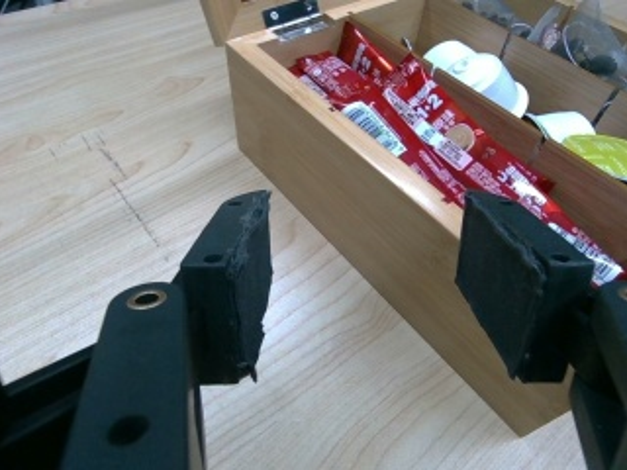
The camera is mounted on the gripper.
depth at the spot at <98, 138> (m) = 0.29
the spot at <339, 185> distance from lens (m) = 0.20
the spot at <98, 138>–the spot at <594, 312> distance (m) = 0.30
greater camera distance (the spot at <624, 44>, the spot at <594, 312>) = spot at <624, 44>
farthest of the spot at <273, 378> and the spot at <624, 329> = spot at <273, 378>
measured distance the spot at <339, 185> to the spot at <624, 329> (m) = 0.15
